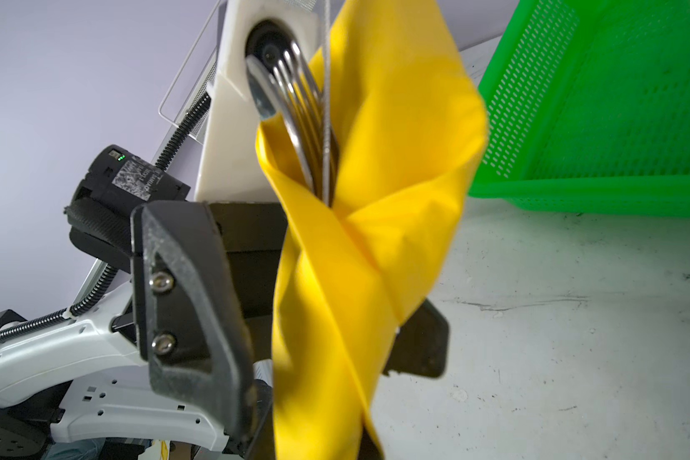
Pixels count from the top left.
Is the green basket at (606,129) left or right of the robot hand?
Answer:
right
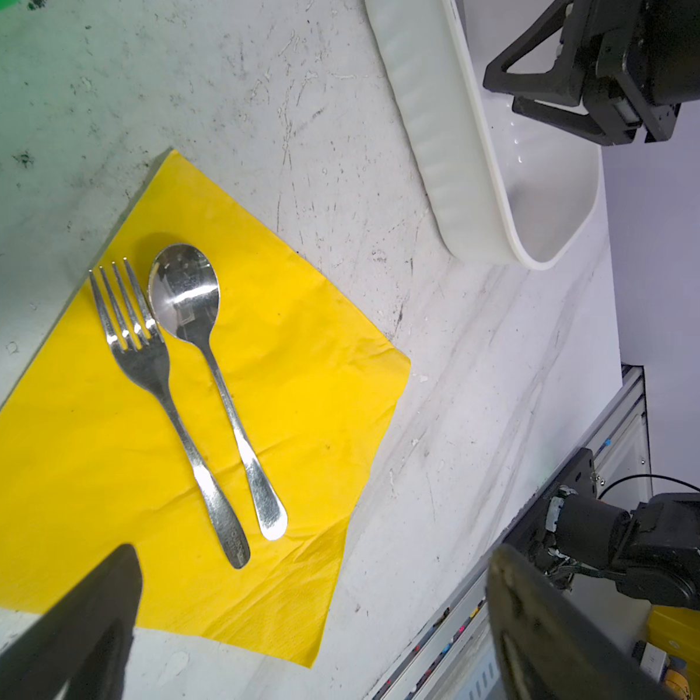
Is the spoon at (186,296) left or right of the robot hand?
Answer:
left
